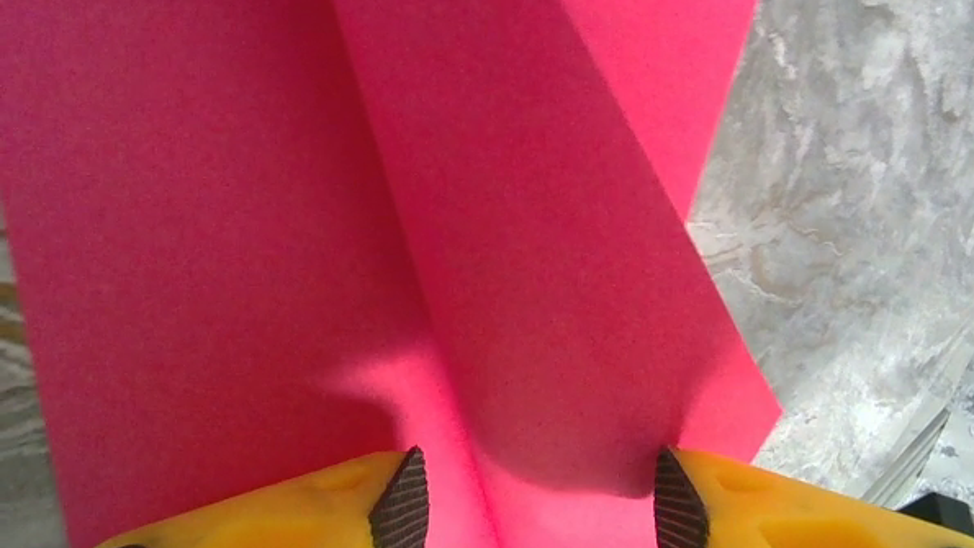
**Question:** Across and up/down, how far is the paper at pixel (288,267) from where the TCP is pointing? Round it. Say it as you would aloud.
**Answer:** Three centimetres to the left, then four centimetres up

